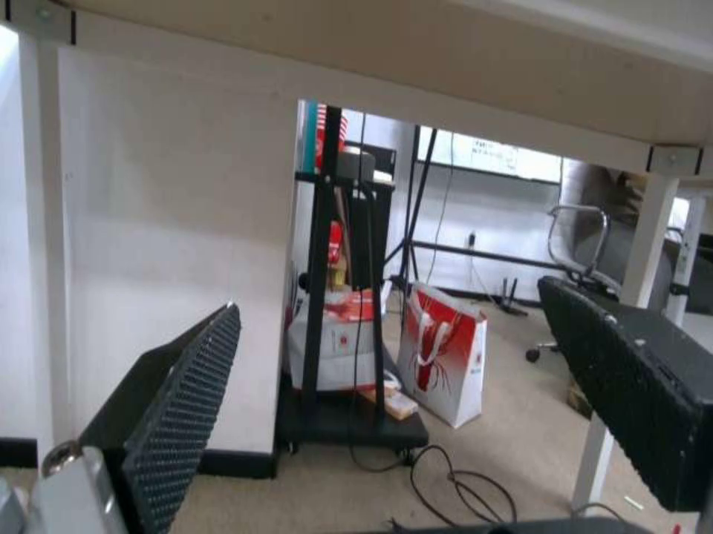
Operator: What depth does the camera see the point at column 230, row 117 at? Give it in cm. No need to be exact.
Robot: The point at column 230, row 117 sits about 74 cm away.
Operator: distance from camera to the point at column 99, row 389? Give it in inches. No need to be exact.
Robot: Estimated at 31 in.
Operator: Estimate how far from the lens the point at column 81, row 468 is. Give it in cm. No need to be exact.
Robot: I'd say 6 cm.
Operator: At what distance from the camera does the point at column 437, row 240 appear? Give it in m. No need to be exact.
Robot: Roughly 2.97 m from the viewpoint.
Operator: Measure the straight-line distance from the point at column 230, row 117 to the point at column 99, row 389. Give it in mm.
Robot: It comes to 527 mm.
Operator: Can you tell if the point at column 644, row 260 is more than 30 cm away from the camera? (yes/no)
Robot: yes
